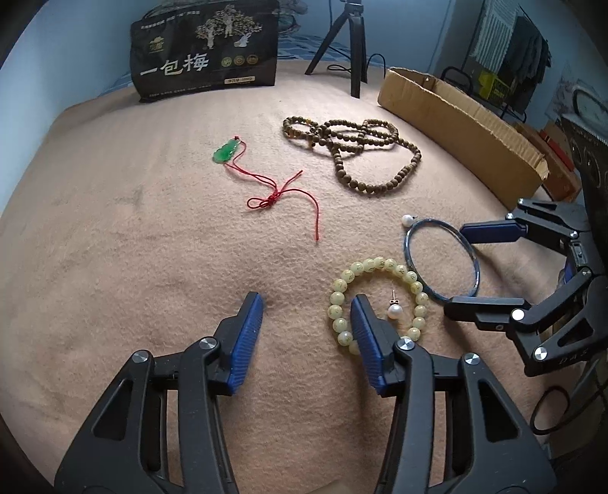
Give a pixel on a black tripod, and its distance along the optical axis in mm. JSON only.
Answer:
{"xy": [355, 42], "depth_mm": 273}

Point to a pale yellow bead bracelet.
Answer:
[374,265]

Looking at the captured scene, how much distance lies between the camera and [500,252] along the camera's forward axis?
160 mm

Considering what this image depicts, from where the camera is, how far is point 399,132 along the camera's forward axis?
0.823 feet

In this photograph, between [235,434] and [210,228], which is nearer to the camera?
[235,434]

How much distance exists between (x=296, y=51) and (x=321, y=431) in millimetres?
885

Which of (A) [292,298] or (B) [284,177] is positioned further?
(B) [284,177]

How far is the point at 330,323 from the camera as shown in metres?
0.115

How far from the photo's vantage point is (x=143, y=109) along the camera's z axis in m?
0.242

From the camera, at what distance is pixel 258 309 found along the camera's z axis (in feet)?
0.356

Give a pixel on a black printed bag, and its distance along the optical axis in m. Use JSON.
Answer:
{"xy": [205, 49], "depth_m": 0.237}

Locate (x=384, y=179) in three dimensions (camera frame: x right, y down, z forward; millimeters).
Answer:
(68, -51, 186)

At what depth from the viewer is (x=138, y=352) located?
6.4 cm

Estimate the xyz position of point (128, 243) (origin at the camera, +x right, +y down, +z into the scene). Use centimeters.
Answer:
(-11.8, 0.2, 12.4)

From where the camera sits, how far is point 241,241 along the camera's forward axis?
0.448ft

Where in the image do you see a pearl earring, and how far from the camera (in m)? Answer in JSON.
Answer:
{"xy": [394, 312], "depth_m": 0.117}

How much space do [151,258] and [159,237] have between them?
0.61 inches

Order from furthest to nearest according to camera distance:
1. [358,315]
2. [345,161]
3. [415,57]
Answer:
[415,57]
[345,161]
[358,315]

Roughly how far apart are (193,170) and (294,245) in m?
0.107

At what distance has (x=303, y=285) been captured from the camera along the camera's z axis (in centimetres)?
12.6

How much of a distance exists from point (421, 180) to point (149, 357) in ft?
0.770
